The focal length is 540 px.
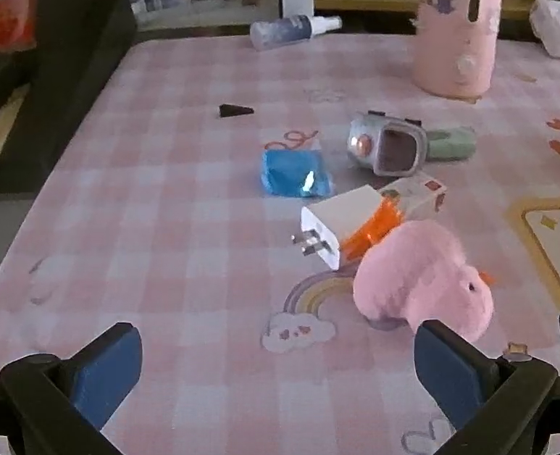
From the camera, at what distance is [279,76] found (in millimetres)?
561

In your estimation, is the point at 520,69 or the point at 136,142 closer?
the point at 136,142

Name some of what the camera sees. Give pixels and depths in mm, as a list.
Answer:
- green strap [453,145]: 417 mm
- pink checked tablecloth [170,251]: 351 mm
- pink cylinder humidifier [456,12]: 461 mm
- blue packet [295,173]: 384 mm
- pink plush chick [420,280]: 271 mm
- spray bottle [293,32]: 620 mm

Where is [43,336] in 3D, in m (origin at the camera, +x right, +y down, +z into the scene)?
(-0.139, 0.065, 0.294)

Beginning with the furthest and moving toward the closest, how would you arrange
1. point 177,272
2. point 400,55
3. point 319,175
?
point 400,55, point 319,175, point 177,272

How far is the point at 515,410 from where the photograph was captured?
7.8cm

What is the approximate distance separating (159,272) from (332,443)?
0.155 metres

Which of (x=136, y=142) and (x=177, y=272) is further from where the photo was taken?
(x=136, y=142)

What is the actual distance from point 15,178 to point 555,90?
56.8 centimetres

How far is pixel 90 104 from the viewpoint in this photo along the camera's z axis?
20.43 inches

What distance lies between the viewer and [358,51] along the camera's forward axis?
2.016ft

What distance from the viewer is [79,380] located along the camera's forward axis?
0.336 feet

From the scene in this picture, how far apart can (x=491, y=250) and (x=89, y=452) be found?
1.062ft

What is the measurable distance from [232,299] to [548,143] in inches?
12.93

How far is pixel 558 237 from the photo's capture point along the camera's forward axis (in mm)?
351

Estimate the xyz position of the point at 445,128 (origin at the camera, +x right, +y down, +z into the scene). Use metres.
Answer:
(0.150, -0.089, 0.471)

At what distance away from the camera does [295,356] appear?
0.285 m

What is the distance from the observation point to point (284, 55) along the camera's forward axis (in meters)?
0.608
